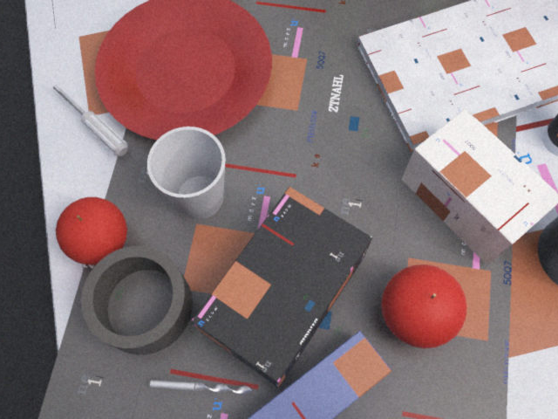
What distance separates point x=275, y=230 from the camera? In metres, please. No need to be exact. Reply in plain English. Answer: It's about 0.55 m away.
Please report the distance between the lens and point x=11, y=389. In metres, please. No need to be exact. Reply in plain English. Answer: Roughly 1.01 m from the viewpoint.
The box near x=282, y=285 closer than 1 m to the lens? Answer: yes
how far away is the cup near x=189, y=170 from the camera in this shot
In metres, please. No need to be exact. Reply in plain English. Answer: Maybe 0.63 m.
